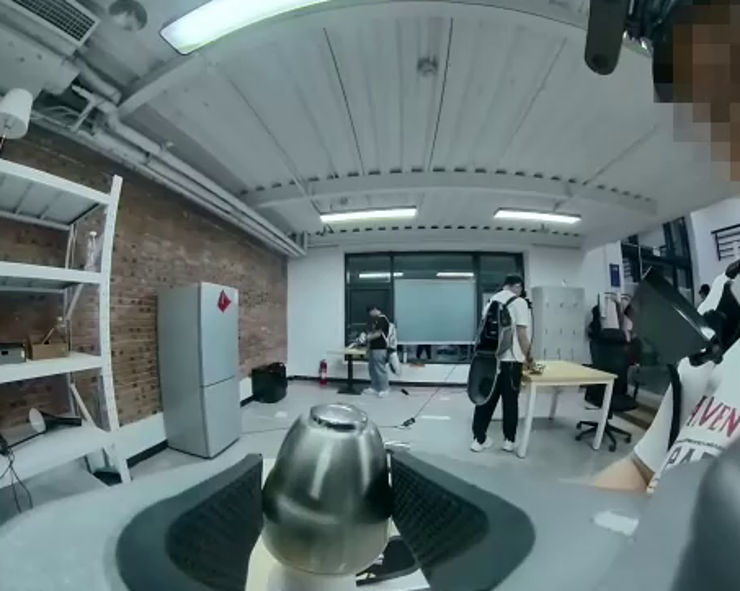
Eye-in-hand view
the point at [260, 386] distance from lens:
3.1 m
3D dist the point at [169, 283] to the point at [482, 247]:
5.0 m
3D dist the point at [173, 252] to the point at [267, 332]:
2.1 m
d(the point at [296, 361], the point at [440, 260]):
3.4 m
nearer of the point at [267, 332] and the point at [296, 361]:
The point at [267, 332]
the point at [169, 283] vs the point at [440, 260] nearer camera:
The point at [169, 283]
